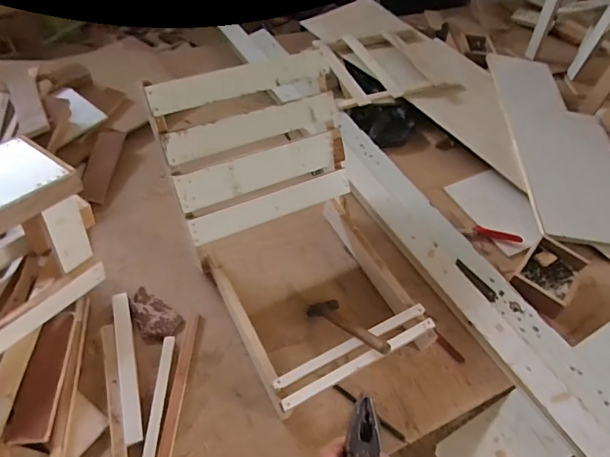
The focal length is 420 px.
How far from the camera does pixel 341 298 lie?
79.8cm

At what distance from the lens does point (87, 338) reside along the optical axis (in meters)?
0.695

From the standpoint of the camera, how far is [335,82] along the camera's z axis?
1214 millimetres

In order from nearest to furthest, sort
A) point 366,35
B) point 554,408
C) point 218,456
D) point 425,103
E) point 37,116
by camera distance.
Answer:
point 218,456 < point 554,408 < point 37,116 < point 425,103 < point 366,35

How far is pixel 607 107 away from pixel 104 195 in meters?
1.327

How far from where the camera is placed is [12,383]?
23.50 inches

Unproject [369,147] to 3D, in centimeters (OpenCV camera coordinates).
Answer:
(15.2, -19.4, 100.7)

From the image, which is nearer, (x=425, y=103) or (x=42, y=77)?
(x=42, y=77)

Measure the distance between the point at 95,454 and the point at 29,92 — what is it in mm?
736

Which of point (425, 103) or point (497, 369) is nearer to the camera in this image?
point (497, 369)

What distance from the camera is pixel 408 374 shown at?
0.723m

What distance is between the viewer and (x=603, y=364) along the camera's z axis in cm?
71.6

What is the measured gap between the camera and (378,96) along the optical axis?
3.599 feet

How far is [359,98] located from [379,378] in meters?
0.705

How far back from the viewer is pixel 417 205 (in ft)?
2.978

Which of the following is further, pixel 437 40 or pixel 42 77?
pixel 437 40

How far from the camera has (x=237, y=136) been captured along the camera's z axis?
0.731 metres

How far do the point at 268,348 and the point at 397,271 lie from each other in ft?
0.997

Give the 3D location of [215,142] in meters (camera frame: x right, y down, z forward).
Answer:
(-0.154, -0.148, 0.711)

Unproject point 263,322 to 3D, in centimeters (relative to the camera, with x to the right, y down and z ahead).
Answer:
(-7.3, 16.6, 73.3)

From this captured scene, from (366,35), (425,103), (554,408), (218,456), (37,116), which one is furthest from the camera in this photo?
(366,35)

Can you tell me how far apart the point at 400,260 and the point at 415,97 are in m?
0.518

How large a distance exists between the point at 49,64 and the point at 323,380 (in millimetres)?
897
